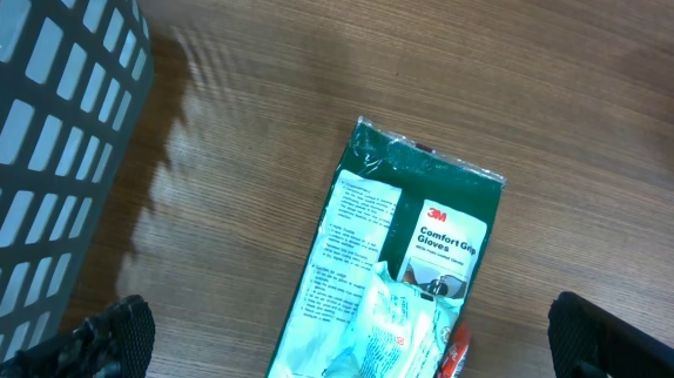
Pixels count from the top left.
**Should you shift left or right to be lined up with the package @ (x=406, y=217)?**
Right

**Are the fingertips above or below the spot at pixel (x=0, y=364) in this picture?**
Above

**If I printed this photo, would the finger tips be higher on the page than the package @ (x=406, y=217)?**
No

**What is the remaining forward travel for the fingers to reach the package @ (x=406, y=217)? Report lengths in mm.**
Around 186 mm

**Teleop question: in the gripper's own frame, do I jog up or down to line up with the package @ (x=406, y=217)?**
Down

